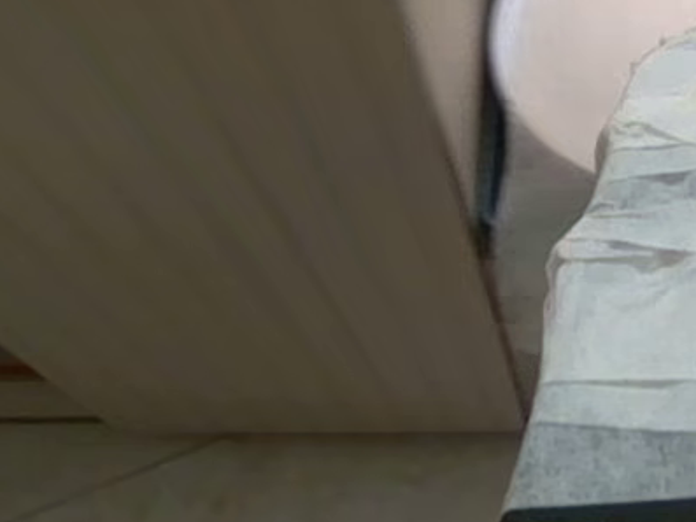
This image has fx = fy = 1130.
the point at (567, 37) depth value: 77.6cm
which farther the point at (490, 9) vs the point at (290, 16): The point at (490, 9)
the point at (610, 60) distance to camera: 75.6cm
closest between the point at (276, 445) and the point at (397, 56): The point at (397, 56)
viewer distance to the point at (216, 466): 123.4cm
